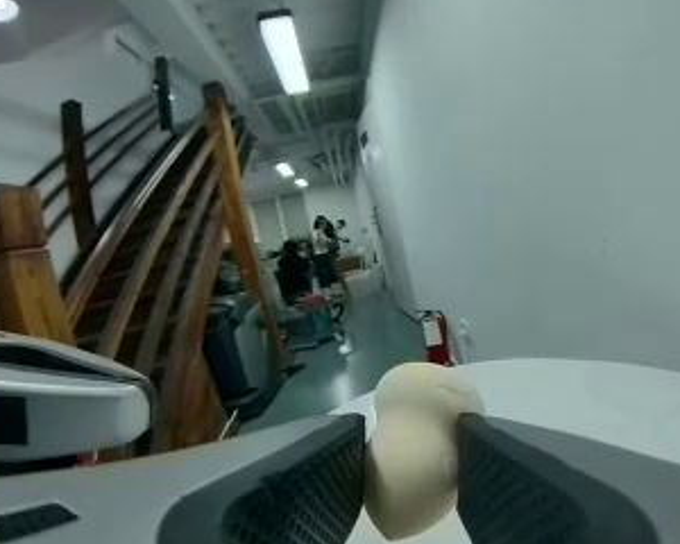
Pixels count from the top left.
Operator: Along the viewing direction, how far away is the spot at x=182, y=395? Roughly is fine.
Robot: 161 cm.
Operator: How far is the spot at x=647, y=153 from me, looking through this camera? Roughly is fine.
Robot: 35 cm.
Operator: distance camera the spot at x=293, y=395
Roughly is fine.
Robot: 244 cm.
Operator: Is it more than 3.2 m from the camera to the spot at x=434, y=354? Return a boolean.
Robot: False
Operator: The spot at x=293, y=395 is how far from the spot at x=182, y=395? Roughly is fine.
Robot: 98 cm.
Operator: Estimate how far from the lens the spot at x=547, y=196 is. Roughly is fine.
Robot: 64 cm.
